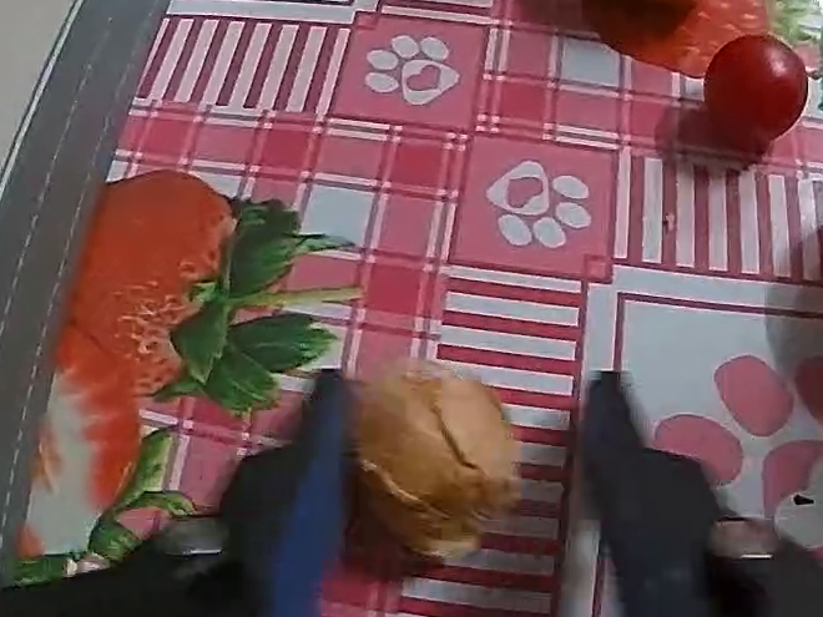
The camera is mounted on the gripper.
If the wrinkled tan walnut-like fruit seen at (437,448) and the red cherry tomato seen at (756,82) got mixed up and traded places, where would the wrinkled tan walnut-like fruit seen at (437,448) sit relative to the red cherry tomato seen at (756,82) afterward, right or left?
right
Suppose the wrinkled tan walnut-like fruit seen at (437,448) is rotated so it points at the red cherry tomato seen at (756,82). Does it then point left or right in the camera's view?
right
